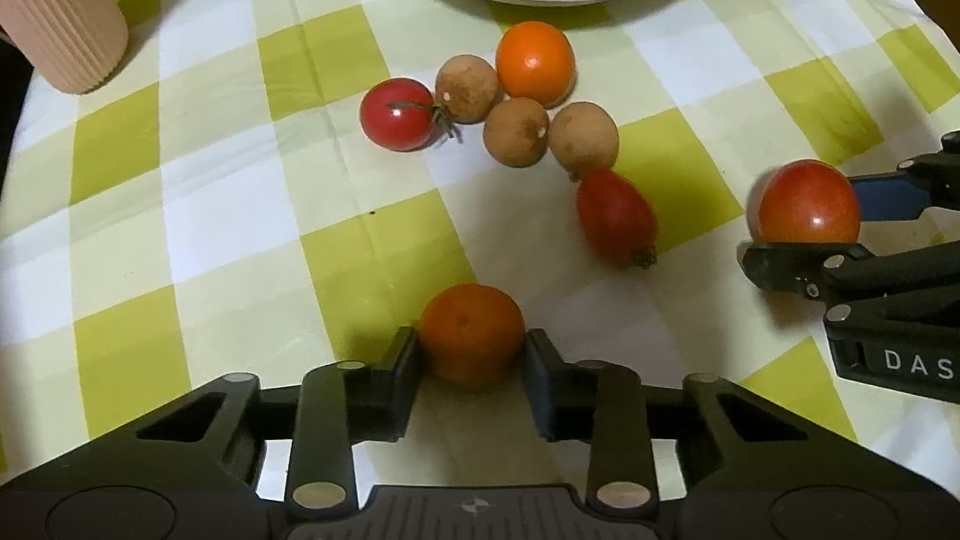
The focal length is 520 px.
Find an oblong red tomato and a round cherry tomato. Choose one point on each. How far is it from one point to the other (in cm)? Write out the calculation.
Oblong red tomato: pixel (615, 215), depth ≈ 16.6 cm
Round cherry tomato: pixel (399, 114), depth ≈ 18.3 cm
Difference in the image plane ≈ 8.2 cm
Depth difference = 18.3 − 16.6 = 1.7 cm
Straight-line distance = √(difference in the image plane² + depth difference²) = √(8.2² + 1.7²) = 8.4 cm
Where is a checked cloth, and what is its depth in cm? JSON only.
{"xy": [214, 199], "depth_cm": 18.9}
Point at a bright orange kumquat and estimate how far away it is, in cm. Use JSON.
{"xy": [534, 63], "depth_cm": 18.9}
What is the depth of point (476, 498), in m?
0.061
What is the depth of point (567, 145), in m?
0.177
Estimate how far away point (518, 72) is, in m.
0.190
